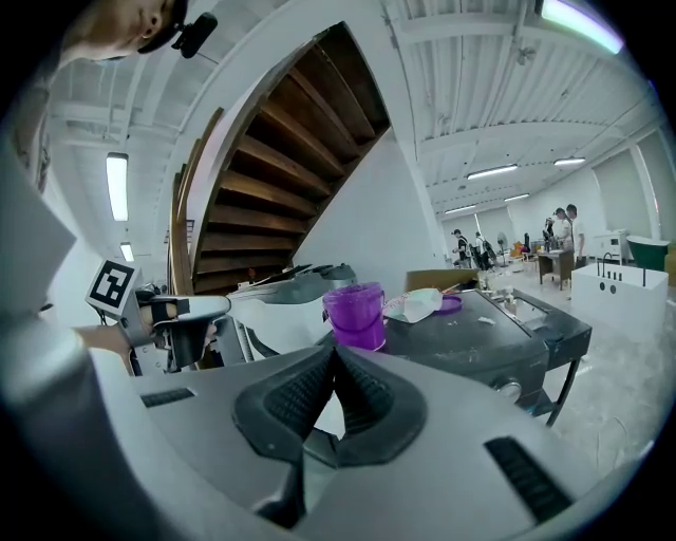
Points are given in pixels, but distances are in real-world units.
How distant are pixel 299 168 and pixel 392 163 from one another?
98.6cm

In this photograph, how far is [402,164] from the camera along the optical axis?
4.778ft

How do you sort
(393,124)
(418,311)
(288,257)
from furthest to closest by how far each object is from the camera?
(288,257), (393,124), (418,311)

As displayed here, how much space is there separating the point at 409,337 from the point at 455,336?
12.3cm

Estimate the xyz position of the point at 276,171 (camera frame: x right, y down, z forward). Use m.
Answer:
(-0.514, -0.773, 1.101)

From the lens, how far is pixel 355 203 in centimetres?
169.7

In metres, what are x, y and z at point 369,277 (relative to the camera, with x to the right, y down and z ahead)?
(0.317, 0.099, 1.740)

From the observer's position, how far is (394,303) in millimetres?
583

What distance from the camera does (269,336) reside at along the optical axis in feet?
2.055

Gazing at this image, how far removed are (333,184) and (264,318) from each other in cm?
166.6

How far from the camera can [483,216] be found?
12.360 feet

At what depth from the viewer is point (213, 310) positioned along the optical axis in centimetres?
17.9

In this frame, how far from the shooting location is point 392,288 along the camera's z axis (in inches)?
65.10

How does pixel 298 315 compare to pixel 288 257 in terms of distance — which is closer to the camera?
pixel 298 315

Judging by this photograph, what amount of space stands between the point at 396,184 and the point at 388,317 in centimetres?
148.0

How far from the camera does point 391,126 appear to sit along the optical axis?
1.365 m

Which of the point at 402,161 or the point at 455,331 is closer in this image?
the point at 455,331
